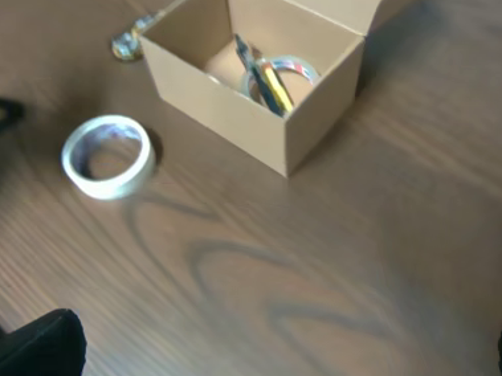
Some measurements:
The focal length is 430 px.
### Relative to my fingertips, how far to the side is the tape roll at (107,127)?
Left 8.1 inches

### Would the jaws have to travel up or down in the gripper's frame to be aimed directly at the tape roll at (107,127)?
Down

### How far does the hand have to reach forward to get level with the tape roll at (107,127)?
15.5 inches

